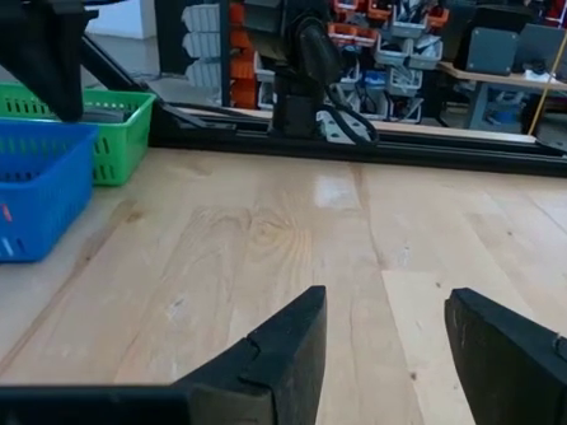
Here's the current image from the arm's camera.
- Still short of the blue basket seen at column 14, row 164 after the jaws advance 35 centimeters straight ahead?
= Nope.
